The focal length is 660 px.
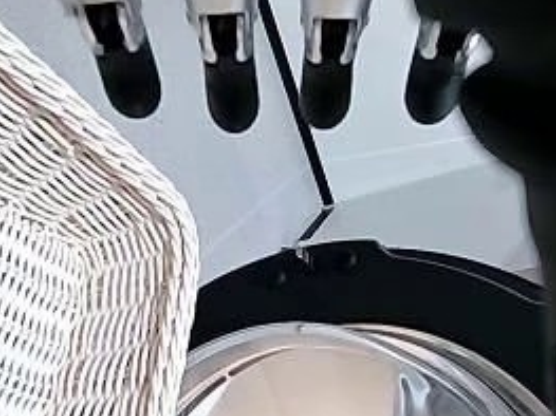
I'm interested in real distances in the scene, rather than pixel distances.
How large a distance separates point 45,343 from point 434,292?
9.32 inches

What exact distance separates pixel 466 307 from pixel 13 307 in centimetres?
26.1

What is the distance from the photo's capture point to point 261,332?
35.5cm

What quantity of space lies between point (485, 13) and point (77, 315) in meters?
0.319

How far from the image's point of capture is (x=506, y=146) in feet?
0.231

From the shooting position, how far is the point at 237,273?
0.479m

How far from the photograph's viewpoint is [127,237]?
0.364 metres

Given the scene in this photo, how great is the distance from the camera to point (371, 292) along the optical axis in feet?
1.428

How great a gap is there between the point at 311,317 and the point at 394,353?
0.291 ft

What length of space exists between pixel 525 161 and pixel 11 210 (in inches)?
11.97

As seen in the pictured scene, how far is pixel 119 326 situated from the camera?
343 millimetres

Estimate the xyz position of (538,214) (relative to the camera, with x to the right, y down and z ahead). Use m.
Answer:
(0.027, 0.001, 0.072)

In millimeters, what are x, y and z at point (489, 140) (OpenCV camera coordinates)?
(22, -7, 73)

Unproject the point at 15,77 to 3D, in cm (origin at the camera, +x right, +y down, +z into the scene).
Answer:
(-10.9, -5.4, 28.3)

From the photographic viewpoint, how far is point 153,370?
0.321m

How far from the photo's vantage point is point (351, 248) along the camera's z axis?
46.1cm

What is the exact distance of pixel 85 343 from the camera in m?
0.340

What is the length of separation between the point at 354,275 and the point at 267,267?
0.065 meters
